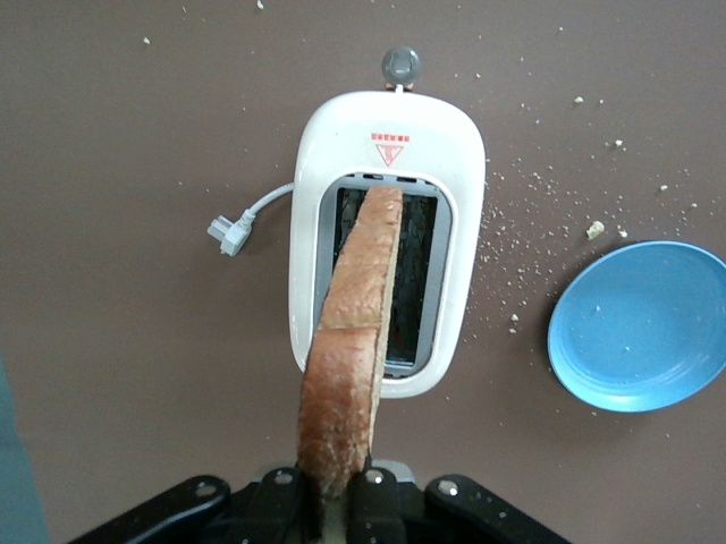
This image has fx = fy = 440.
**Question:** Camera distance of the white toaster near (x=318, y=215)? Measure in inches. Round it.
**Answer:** 11 inches from the camera.

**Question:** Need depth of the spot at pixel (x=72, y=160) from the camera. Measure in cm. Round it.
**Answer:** Around 44 centimeters.

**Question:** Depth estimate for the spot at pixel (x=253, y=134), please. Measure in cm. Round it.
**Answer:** Close to 43 centimeters.

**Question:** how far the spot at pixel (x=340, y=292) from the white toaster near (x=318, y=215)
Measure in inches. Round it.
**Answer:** Around 6 inches.

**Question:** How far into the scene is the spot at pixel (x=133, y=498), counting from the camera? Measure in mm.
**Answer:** 587 millimeters.

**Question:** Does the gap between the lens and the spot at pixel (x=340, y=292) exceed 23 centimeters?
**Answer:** No.

